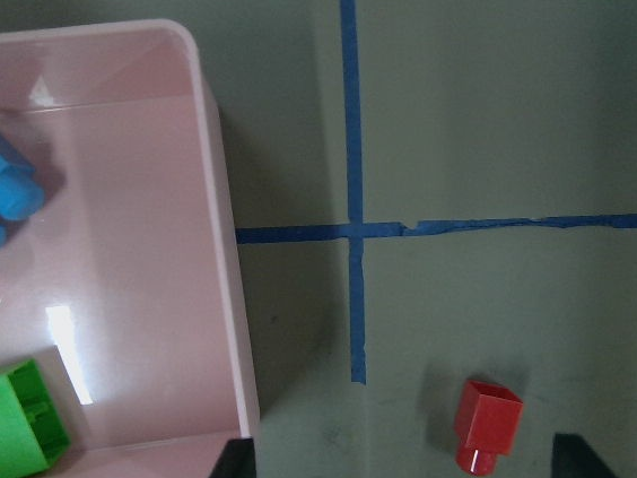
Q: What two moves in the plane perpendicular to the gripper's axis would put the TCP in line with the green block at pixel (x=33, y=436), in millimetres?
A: left: 206; down: 61
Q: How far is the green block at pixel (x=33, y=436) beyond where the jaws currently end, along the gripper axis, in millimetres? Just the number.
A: 141
